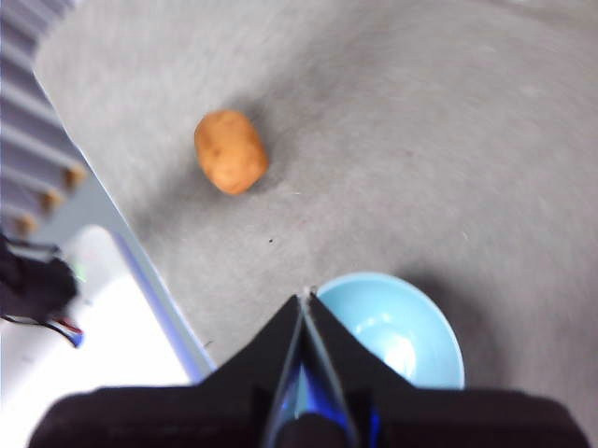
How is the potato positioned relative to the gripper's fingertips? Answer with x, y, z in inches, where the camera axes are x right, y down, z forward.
-2.6, -3.4, 9.6
